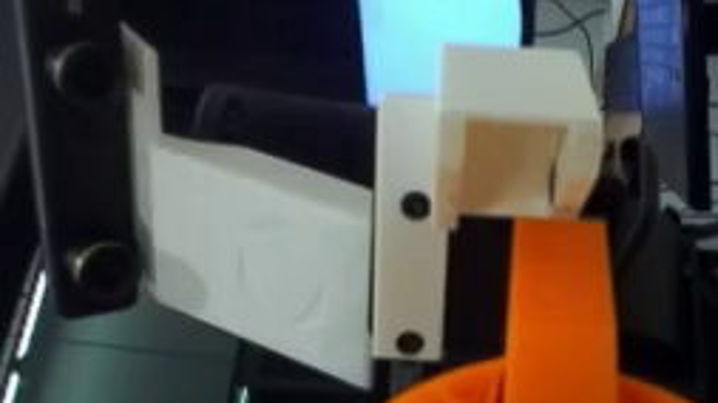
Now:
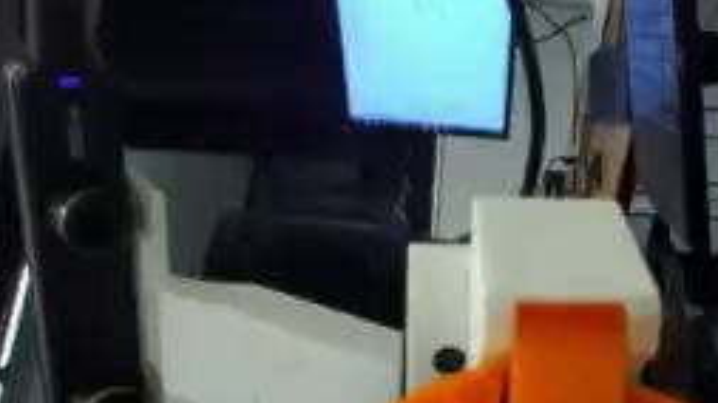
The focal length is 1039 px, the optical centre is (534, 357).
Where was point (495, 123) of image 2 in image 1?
hidden
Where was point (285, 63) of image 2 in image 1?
[306, 57]
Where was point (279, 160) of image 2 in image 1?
hidden
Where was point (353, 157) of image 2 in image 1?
hidden
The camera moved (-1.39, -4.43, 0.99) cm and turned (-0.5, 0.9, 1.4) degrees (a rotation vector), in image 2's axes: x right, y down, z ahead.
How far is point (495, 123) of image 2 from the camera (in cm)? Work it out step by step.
In image 1: hidden, so can't triangulate
Depth by eye ≈ 229.4 cm
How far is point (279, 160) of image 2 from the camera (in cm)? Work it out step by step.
In image 1: hidden, so can't triangulate
Depth by eye ≈ 399.7 cm
